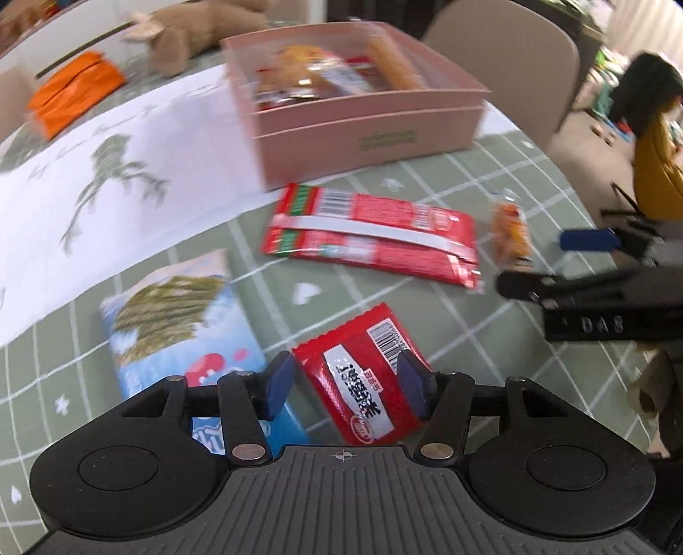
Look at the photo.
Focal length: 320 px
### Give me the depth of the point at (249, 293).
18.7 centimetres

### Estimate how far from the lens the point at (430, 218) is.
20.9 centimetres

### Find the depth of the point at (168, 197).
22.2 centimetres

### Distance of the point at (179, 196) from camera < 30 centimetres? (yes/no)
yes

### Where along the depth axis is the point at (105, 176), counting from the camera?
23.5 centimetres

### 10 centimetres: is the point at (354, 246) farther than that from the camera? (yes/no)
yes

